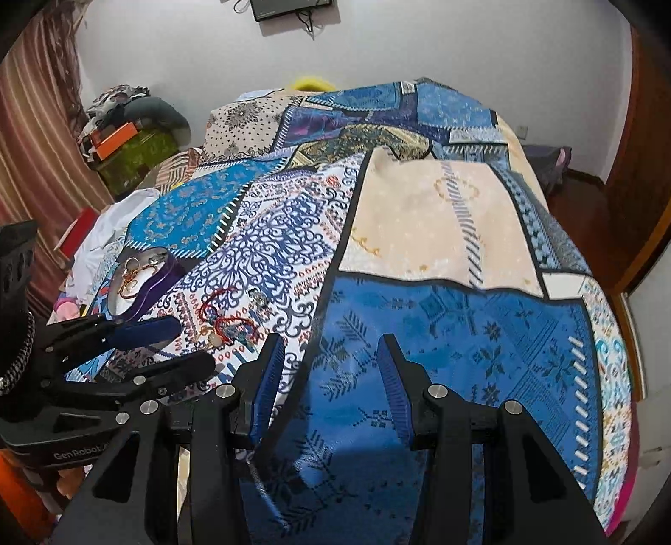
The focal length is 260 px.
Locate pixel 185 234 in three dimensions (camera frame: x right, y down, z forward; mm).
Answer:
(-199, -52, 307)

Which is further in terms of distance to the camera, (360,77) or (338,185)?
(360,77)

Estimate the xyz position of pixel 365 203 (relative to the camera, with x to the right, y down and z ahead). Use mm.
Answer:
(28, -63, 234)

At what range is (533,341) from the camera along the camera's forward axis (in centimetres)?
12.8

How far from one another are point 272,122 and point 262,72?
957 mm

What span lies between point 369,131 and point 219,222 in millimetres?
310

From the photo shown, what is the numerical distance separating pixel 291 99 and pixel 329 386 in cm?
71.1

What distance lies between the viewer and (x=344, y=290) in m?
0.17

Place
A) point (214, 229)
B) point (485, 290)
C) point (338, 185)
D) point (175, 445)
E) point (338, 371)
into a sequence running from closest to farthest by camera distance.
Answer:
point (175, 445) → point (338, 371) → point (485, 290) → point (338, 185) → point (214, 229)

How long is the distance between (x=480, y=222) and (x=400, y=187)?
92 mm

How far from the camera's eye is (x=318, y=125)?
57.2 centimetres

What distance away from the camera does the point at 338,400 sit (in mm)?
116

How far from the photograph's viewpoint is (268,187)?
1.049ft

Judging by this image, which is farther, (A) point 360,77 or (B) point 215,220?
(A) point 360,77

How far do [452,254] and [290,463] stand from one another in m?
0.17

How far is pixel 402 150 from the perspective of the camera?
339 mm

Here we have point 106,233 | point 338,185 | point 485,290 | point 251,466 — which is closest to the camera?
point 251,466

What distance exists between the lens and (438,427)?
62mm

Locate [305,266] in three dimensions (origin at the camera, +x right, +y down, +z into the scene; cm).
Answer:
(-2.1, -0.4, 18.7)

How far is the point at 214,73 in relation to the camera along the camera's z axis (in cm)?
109.0

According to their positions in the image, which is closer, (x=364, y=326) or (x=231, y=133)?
(x=364, y=326)

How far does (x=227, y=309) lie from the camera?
0.563 ft

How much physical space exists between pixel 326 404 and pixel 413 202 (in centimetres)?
20.0
